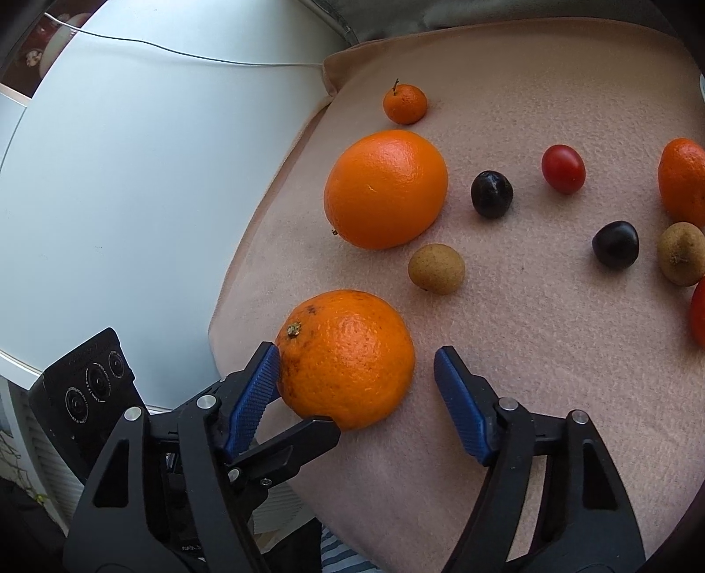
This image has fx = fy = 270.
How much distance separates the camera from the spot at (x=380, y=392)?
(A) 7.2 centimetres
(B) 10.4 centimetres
B
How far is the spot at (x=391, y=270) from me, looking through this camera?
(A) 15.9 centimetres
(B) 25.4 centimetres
A
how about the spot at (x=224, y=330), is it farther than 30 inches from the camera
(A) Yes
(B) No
B
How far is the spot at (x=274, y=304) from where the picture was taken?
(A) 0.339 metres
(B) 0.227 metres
B
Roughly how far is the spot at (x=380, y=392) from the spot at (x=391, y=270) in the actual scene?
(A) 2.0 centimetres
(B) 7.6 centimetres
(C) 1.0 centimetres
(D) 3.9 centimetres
B
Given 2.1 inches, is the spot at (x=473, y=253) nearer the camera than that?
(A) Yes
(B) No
B
